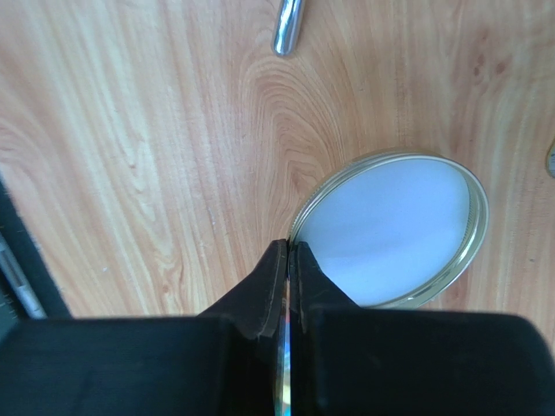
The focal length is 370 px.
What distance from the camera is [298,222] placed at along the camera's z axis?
5.24 inches

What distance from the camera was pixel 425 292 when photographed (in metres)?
0.165

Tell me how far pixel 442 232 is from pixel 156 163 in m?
0.154

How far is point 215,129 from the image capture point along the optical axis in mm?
202

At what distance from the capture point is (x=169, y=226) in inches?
9.09

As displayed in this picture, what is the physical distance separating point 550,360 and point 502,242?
224 mm

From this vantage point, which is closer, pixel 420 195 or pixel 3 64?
pixel 420 195

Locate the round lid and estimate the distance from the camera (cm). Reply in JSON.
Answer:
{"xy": [395, 229], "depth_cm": 14.5}

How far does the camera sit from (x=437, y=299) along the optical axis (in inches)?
9.65

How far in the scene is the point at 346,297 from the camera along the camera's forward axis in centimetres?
8.9

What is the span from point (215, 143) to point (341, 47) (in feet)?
0.270

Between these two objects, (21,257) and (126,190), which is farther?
(21,257)

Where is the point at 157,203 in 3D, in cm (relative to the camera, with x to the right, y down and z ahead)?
(-7.1, -0.3, 22.4)

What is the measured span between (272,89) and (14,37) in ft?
0.427

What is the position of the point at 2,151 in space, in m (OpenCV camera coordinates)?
(-0.157, -0.032, 0.214)

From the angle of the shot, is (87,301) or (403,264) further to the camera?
(87,301)

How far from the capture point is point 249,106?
195 millimetres

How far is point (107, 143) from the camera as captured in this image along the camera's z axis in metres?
0.209
